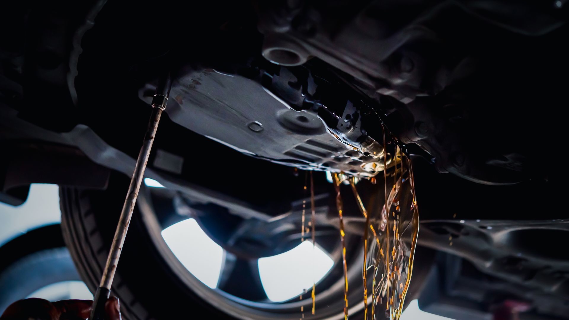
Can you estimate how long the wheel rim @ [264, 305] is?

404 millimetres

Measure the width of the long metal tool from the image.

12 millimetres

